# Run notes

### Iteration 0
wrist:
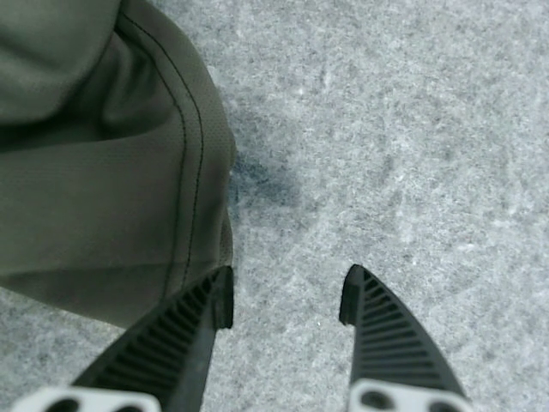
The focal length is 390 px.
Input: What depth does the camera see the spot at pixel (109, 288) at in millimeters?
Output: Approximately 141 millimeters
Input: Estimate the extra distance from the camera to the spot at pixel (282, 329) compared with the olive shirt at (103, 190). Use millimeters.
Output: Approximately 28 millimeters

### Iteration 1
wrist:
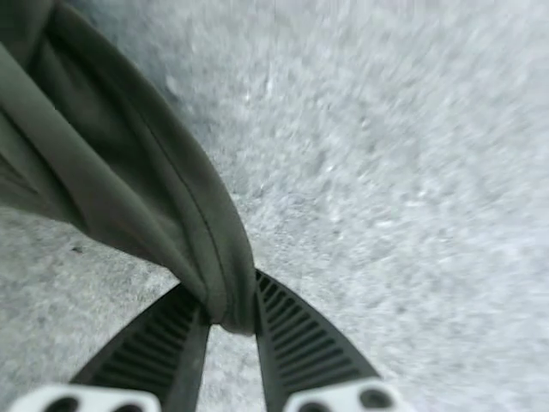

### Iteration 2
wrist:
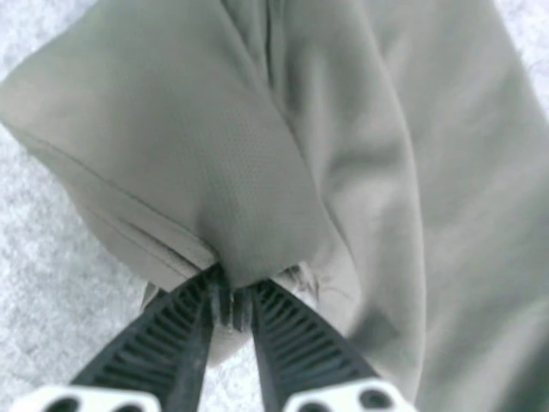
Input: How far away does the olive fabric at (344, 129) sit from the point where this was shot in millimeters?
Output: Approximately 156 millimeters
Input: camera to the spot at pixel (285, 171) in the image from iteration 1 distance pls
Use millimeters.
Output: Approximately 215 millimeters
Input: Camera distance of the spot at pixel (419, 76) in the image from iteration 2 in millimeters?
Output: Approximately 160 millimeters
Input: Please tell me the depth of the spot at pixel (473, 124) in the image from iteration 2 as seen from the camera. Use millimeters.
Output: Approximately 163 millimeters
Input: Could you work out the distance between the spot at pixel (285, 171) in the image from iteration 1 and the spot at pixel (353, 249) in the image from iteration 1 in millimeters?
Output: Approximately 58 millimeters
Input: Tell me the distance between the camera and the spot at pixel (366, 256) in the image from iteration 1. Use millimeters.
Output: Approximately 219 millimeters
